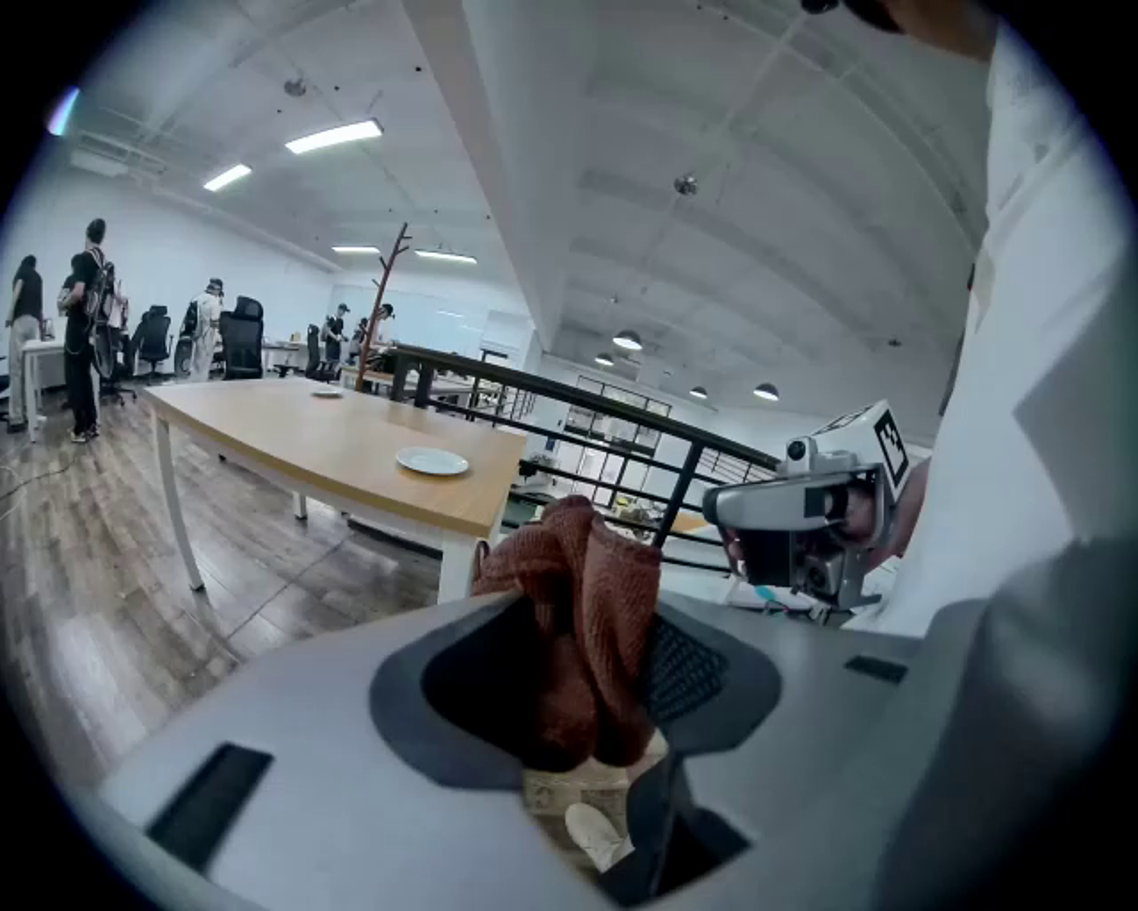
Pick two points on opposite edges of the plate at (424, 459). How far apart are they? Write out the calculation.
Real size ~ 15.7 cm
Edges: (396, 456), (469, 466)
Size in pixels = sqrt((469 - 396)**2 + (466 - 456)**2) = 74 px
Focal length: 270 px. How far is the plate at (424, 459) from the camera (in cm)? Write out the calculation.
Distance from the camera = focal length * real size / size in pixels = 270 * 15.7 / 74 = 57.3 cm
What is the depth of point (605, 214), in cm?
273.2
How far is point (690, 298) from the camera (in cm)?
386.5
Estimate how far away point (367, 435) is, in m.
0.590
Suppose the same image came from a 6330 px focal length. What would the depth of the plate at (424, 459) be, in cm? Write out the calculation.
Distance from the camera = focal length * real size / size in pixels = 6330 * 15.7 / 74 = 1343.0 cm
